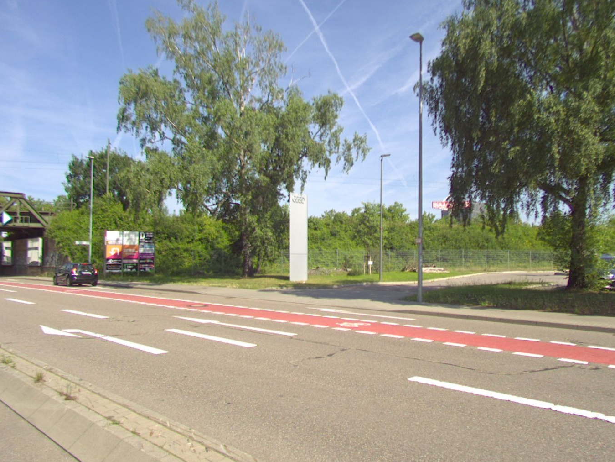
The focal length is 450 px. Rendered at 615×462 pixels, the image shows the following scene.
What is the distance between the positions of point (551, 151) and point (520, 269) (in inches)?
1470

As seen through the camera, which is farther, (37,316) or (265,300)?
(265,300)

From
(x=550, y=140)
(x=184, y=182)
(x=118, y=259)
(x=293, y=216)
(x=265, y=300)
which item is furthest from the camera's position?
(x=118, y=259)

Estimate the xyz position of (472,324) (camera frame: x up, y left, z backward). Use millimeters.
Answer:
(-2467, -4505, -12105)

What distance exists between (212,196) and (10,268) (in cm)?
3741

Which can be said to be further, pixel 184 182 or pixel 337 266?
pixel 337 266

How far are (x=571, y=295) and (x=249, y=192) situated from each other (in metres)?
23.2

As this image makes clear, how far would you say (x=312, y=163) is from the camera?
114ft

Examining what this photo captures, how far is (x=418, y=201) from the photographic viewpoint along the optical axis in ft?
57.5

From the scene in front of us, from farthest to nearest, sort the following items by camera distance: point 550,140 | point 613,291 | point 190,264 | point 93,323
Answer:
1. point 190,264
2. point 613,291
3. point 550,140
4. point 93,323

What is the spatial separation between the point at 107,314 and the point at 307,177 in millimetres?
23536

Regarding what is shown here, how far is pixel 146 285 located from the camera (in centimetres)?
3099

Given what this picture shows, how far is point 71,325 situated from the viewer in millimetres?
10635

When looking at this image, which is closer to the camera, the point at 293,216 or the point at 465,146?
the point at 465,146

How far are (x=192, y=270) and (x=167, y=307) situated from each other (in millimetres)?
22590

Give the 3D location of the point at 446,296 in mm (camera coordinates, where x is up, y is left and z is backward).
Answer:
(-2498, -5455, -17545)

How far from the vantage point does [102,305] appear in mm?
16685

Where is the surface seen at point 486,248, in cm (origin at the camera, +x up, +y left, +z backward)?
(-192, -2089, -5204)

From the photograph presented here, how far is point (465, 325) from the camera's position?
11.8 meters

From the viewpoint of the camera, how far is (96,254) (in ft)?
144

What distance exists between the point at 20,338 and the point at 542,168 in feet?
47.3

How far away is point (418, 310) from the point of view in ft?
48.8

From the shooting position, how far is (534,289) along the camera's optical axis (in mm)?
19334
